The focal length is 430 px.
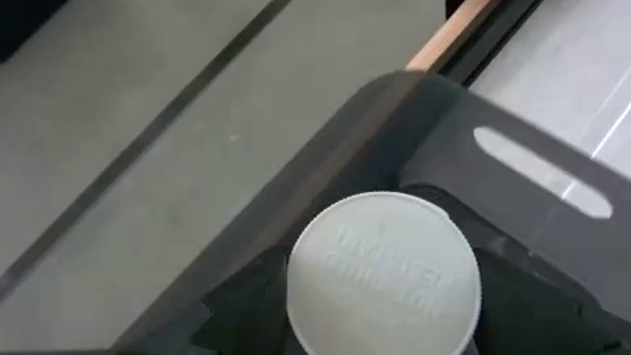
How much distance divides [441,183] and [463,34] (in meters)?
0.096

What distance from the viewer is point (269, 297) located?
83 millimetres

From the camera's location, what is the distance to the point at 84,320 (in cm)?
131.9

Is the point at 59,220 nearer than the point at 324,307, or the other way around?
the point at 324,307

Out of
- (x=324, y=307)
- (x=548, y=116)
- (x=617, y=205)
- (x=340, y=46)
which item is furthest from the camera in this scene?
(x=340, y=46)

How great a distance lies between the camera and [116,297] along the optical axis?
1.317 metres

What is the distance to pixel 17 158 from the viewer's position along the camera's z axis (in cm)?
172.5

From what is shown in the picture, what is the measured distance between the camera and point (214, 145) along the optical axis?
4.736ft

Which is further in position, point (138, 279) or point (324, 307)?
point (138, 279)

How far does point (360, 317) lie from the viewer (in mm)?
91

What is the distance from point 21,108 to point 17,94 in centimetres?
9.3

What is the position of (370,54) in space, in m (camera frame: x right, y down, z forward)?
(0.183, -0.401, 1.395)

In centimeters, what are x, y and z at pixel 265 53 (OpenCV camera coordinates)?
(-17.5, -44.2, 154.4)

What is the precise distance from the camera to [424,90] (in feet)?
0.541

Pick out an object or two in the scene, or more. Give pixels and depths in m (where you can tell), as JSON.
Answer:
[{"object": "dark grey bin", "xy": [626, 232]}, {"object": "white cap", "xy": [385, 291], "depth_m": 0.092}]

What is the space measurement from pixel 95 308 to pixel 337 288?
1.454m

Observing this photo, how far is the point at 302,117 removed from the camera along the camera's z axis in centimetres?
137.7

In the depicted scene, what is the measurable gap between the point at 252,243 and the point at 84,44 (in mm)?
2065
